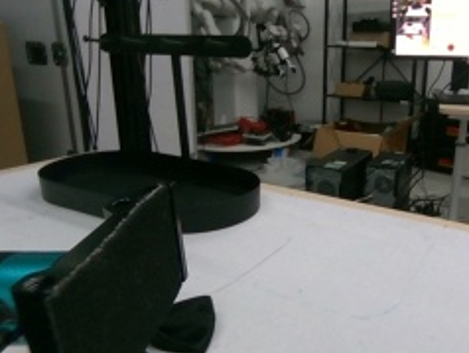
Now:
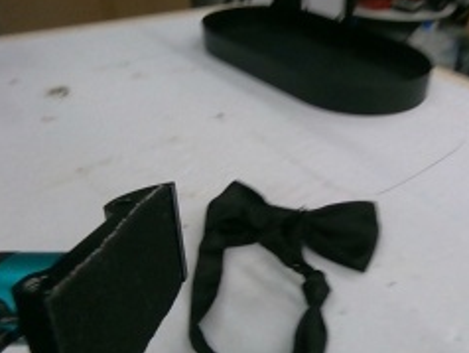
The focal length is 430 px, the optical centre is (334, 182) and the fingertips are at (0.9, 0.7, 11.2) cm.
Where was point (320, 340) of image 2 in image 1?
out of view
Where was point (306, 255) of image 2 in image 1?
[149, 352]
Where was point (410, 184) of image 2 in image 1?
[245, 278]
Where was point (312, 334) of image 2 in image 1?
out of view
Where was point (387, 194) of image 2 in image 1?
[224, 289]
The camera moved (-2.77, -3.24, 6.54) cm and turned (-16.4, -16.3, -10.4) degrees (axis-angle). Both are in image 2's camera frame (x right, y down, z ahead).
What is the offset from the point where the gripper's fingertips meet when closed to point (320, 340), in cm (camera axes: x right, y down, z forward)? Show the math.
Match in image 1: out of view, so can't triangulate
Depth ≈ 19.3 cm
Right of the camera = (x - centre x) · depth / focal length = (320 - 334) · 19.3 / 430 = -0.6 cm
Down from the camera = (y - centre y) · depth / focal length = (340 - 182) · 19.3 / 430 = 7.1 cm
Offset = (right, down, depth) - fingertips = (-0.6, 7.1, 19.3) - (0.9, 0.7, 11.2) = (-1.5, 6.4, 8.1) cm
Is that point where the fingertips would close? no
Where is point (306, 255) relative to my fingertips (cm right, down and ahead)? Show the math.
Match in image 1: (149, 352)
Lens distortion: small
Without the rotation = (149, 352) rotated by (16.4, 16.3, 10.4) degrees = (274, 193)
Shift in y = 193 - 255 = -62 px
Pixels from centre = 193 - 182 = 11 px
Depth = (focal length · move down - pixels from centre · move ahead) / shift = (430 · (-3.24) - 11 · 6.54) / (-62) = (-1393.2 - 71.94) / (-62) = -1465.14 / (-62) = 23.6 cm
Right of the camera = (x - centre x) · depth / focal length = (306 - 334) · 23.6 / 430 = -1.5 cm
Down from the camera = (y - centre y) · depth / focal length = (255 - 182) · 23.6 / 430 = 4.0 cm
Offset = (right, down, depth) - fingertips = (-1.5, 4.0, 23.6) - (0.9, 0.7, 11.2) = (-2.4, 3.3, 12.4) cm
Is that point where the fingertips would close? no
